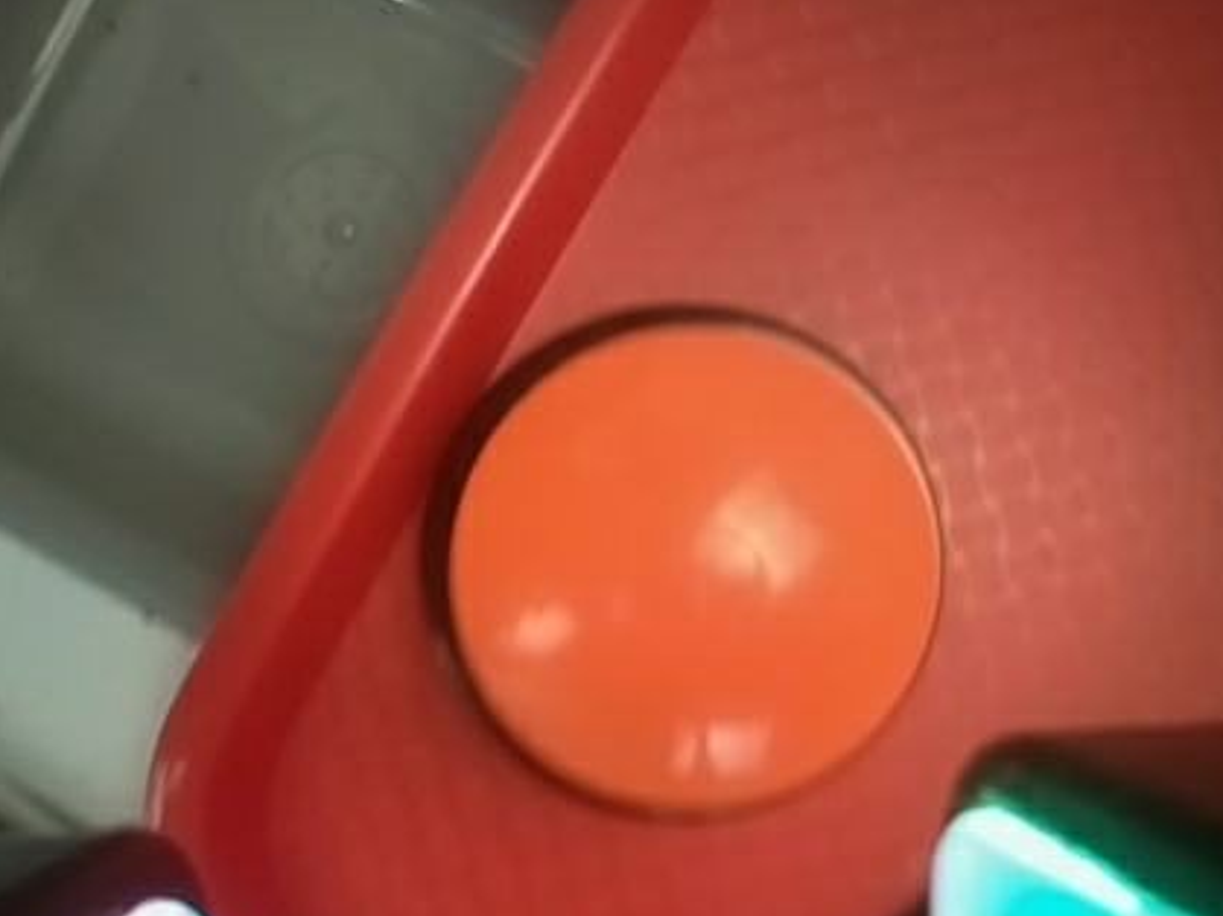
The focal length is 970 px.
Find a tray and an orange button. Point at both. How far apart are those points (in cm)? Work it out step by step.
Tray: at (1157, 170), depth ≈ 16.0 cm
Orange button: at (690, 584), depth ≈ 12.9 cm
Offset in the image plane ≈ 10.9 cm
Depth offset = 16.0 − 12.9 = 3.1 cm
Total distance = √(offset in the image plane² + depth offset²) = √(10.9² + 3.1²) = 11.3 cm
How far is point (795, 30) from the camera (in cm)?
16.1
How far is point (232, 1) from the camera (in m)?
0.169
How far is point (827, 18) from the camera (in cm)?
16.0
